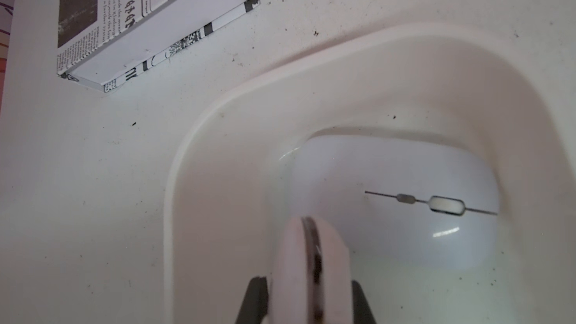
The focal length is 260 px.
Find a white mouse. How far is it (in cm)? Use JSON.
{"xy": [406, 197], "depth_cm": 12.4}
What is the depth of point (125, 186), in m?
0.229
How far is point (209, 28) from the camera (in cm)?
22.4
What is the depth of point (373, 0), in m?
0.180
